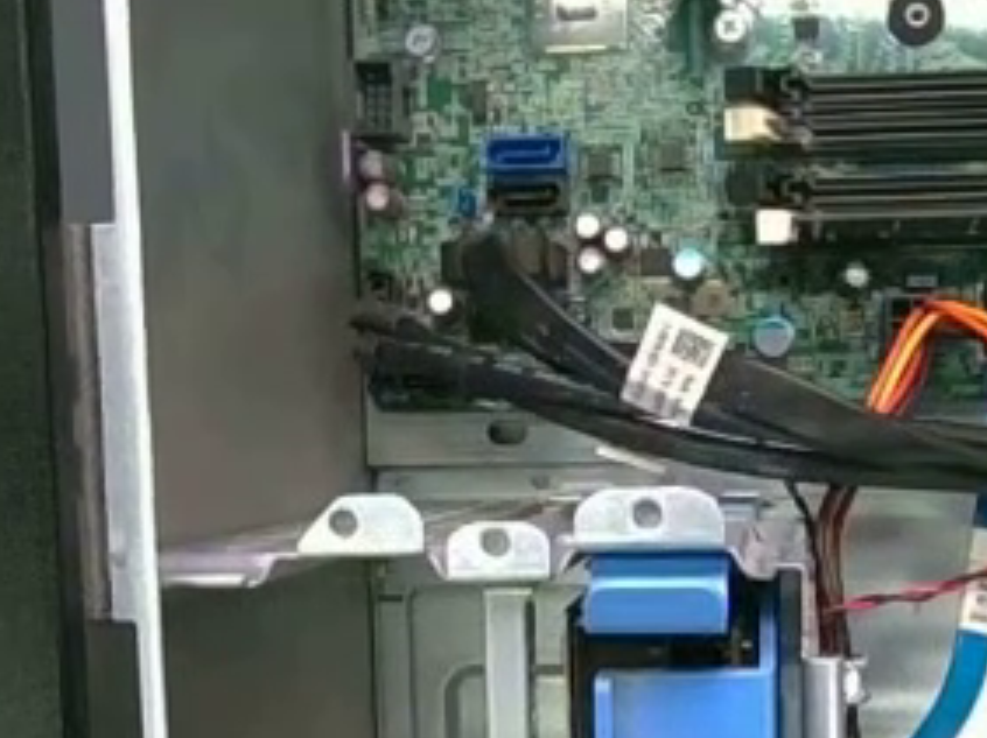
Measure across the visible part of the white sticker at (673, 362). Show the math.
Real size ≈ 1.9 cm
Edge pixels: (650, 415), (694, 319)
Apparent size = sqrt((694 - 650)^2 + (415 - 319)^2) = 106 px
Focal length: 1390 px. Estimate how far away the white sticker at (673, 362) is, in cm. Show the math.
Distance from the camera = focal length * real size / apparent size = 1390 * 1.9 / 106 = 24.9 cm
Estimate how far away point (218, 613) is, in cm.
23.0
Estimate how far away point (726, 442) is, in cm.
24.1
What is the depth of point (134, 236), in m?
0.16
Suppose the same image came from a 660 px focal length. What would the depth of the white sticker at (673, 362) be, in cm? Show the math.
Distance from the camera = focal length * real size / apparent size = 660 * 1.9 / 106 = 11.8 cm
